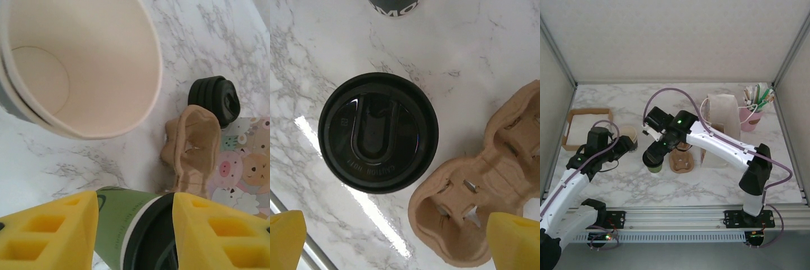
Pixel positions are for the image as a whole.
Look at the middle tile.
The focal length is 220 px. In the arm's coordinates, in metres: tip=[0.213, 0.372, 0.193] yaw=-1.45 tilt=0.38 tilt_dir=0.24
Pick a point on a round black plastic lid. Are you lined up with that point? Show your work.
Round black plastic lid: pixel (378, 141)
Where the gripper would land: (400, 183)
Offset right in the picture ≈ -0.015 m
Offset up in the picture ≈ 0.030 m
Picture right, in the arm's axes = (cos(yaw), sin(yaw)) = (cos(-1.45), sin(-1.45)) = (0.121, -0.993)
Picture up, in the arm's axes = (-sin(yaw), cos(yaw)) = (0.993, 0.121)
Move = offset right × picture right + offset up × picture up = -0.015 × (0.121, -0.993) + 0.030 × (0.993, 0.121) = (0.028, 0.019) m
Target = tip + move = (0.213, 0.372) + (0.028, 0.019) = (0.241, 0.391) m
Distance to move = √(0.028² + 0.019²) = 0.034 m
Lined up (within 0.02 m)? 0.034 ≥ 0.02, so no
